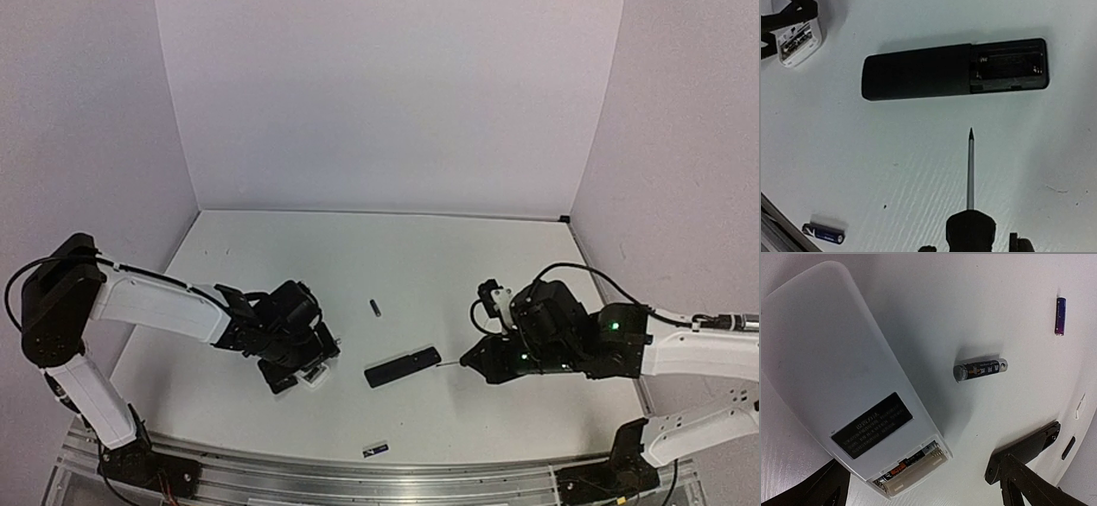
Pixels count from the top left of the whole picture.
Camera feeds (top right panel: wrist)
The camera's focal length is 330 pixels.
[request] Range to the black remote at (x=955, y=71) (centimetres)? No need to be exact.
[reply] about 24 centimeters
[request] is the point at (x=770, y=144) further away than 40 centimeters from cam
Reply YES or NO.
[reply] NO
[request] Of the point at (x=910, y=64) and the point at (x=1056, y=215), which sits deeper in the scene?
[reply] the point at (x=910, y=64)
